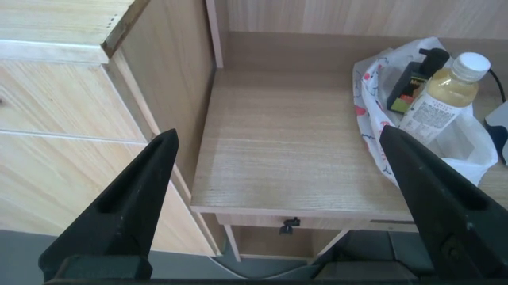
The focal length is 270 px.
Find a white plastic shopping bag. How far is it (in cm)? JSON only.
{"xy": [463, 145], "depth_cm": 42.9}
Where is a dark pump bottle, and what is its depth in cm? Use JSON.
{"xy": [421, 70], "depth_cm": 43.9}
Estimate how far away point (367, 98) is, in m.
0.450
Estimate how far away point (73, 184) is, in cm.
49.3
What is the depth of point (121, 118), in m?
0.303
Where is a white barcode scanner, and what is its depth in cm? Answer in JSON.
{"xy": [496, 119], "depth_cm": 47.2}
